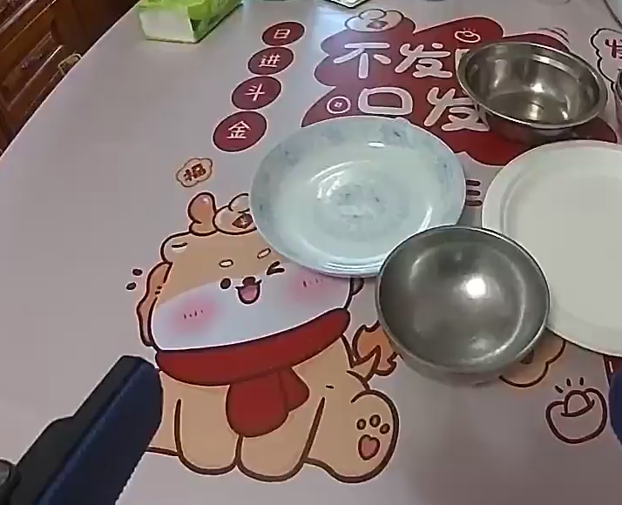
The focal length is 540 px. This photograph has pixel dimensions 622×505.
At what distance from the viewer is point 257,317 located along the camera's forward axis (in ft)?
1.323

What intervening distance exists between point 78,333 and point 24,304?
0.244ft

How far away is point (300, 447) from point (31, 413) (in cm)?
21.7

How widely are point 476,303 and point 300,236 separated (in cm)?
15.5

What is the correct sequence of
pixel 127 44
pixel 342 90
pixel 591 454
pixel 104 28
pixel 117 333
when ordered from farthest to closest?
pixel 104 28
pixel 127 44
pixel 342 90
pixel 117 333
pixel 591 454

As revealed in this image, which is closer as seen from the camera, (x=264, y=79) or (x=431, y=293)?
(x=431, y=293)

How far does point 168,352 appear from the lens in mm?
393

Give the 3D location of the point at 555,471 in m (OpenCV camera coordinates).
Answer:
(0.152, 0.145, 0.299)

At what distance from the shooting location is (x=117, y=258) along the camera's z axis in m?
0.457

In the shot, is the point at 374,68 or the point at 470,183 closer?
the point at 470,183

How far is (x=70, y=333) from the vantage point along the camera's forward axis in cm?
41.4

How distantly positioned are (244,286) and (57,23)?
1582 millimetres

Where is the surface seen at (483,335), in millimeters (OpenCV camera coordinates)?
(110, 55, 332)

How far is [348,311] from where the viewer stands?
1.303 feet

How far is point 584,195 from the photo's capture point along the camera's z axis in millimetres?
434

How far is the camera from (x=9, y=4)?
1305 mm

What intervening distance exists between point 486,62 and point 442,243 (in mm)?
262

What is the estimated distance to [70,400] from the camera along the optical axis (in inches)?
14.76

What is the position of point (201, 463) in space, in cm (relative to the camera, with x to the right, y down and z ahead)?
(-7.6, 14.2, 33.7)

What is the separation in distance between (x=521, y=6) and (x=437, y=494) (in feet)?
2.159

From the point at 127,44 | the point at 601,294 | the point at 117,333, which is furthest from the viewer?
the point at 127,44

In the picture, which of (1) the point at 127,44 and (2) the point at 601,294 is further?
(1) the point at 127,44

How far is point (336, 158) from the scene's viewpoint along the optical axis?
0.488 meters
